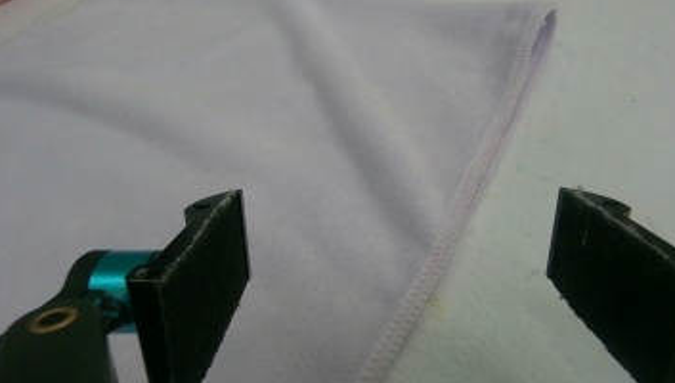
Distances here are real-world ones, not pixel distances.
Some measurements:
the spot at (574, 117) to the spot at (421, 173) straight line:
81mm
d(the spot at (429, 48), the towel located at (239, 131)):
122mm
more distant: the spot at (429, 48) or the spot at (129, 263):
The spot at (429, 48)
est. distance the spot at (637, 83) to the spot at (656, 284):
184mm
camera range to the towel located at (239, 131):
219mm
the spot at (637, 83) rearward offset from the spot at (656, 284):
138mm
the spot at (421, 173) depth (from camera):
182mm
